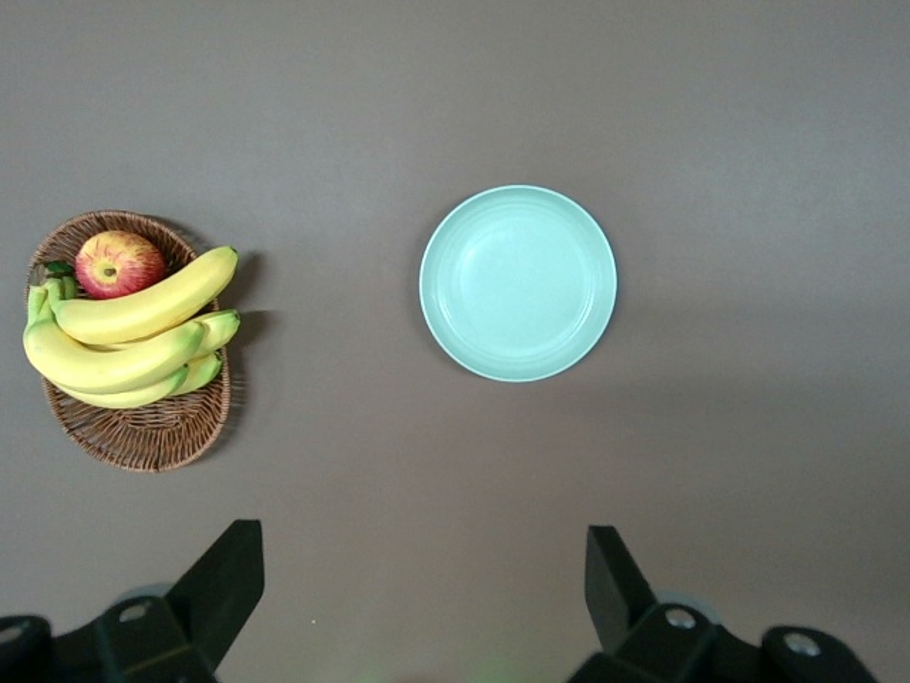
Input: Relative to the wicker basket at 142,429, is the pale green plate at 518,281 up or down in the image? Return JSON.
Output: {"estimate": "up"}
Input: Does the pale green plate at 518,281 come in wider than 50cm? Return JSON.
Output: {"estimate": false}
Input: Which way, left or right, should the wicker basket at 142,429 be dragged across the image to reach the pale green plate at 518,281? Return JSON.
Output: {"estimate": "right"}
